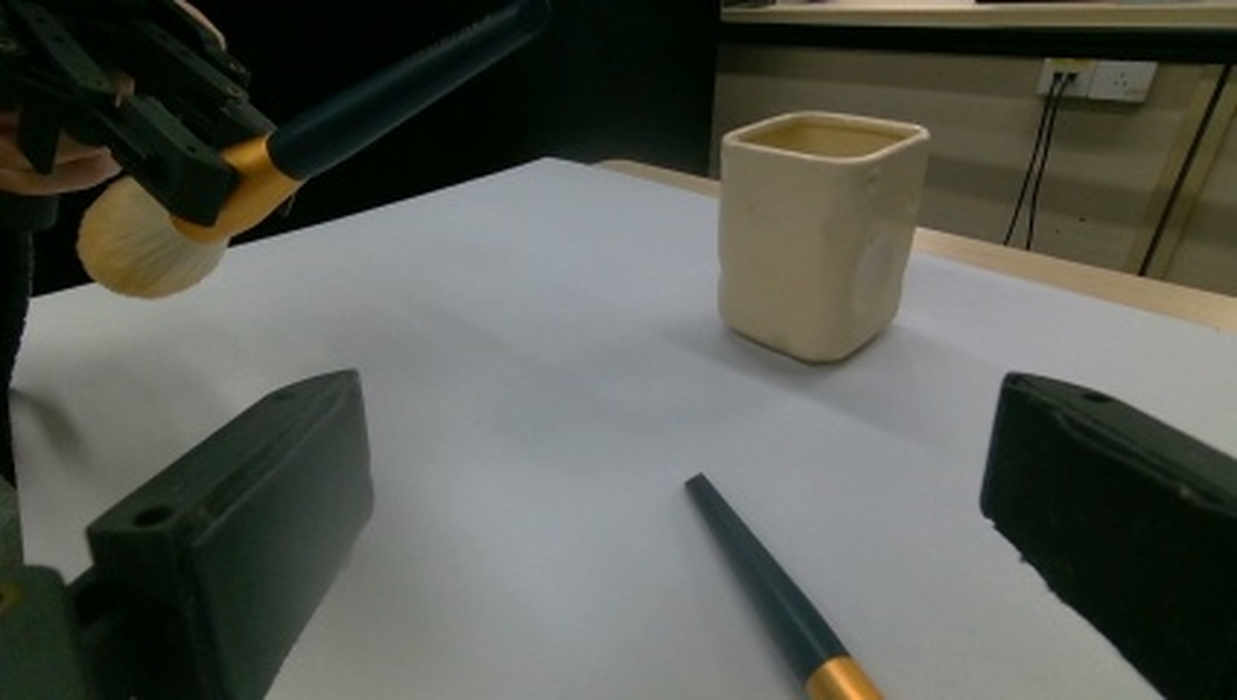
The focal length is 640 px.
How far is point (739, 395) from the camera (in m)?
0.314
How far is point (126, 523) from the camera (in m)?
0.054
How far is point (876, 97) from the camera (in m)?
1.427
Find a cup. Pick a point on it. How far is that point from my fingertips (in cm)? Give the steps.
Where the fingertips would meet: at (667, 386), depth ≈ 11.2 cm
Cup: at (827, 231), depth ≈ 28.6 cm
Ahead = object depth − fingertip depth = 28.6 − 11.2 = 17.4 cm
Right of the fingertips ≈ 8.6 cm
Down from the fingertips ≈ -5.9 cm
Distance = √(ahead² + right² + down²) = √(17.4² + 8.6² + (-5.9)²) = 20.3 cm
